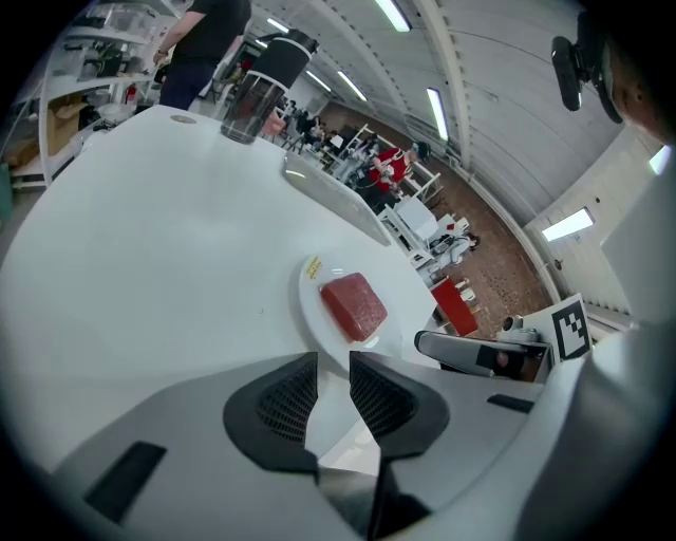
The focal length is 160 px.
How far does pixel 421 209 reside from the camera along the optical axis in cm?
136.8

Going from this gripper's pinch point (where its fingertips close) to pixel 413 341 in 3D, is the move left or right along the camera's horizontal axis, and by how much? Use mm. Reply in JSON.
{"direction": "right", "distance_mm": 122}

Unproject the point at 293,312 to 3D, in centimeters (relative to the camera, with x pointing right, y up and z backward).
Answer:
(-3.6, -3.4, -13.0)

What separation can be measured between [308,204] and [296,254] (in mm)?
145

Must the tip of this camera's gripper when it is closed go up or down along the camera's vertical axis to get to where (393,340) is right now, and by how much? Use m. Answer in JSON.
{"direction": "down", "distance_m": 0.033}

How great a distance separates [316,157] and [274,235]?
391.7cm

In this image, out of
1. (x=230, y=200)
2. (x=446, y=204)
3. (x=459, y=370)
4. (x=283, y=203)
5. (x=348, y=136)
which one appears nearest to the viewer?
(x=459, y=370)

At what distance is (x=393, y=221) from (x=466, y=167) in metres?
3.374

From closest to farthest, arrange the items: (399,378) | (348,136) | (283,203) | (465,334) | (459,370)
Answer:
1. (399,378)
2. (459,370)
3. (283,203)
4. (465,334)
5. (348,136)

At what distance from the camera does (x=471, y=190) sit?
2789 millimetres

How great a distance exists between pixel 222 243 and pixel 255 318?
2.79 inches

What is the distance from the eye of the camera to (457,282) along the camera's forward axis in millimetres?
3046

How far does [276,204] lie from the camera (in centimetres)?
20.7

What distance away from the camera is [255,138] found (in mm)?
272

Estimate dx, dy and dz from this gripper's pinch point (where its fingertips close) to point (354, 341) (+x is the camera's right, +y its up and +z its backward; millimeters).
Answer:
(9, -12, -32)

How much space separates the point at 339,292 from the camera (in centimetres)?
14.9

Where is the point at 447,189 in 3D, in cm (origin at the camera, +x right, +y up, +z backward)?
(260.7, 193.5, -308.3)

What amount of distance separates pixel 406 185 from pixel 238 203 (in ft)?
13.915

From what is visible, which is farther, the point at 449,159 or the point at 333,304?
the point at 449,159

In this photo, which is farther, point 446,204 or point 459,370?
point 446,204

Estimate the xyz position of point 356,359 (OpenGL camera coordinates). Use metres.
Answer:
(0.013, -0.060, -0.100)

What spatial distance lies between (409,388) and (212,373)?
100 millimetres

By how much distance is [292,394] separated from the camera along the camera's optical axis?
7.5cm

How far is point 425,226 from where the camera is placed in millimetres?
1415

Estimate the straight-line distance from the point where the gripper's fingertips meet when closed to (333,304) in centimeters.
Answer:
4.3

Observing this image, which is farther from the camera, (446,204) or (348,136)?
(348,136)

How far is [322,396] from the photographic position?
3.98 inches
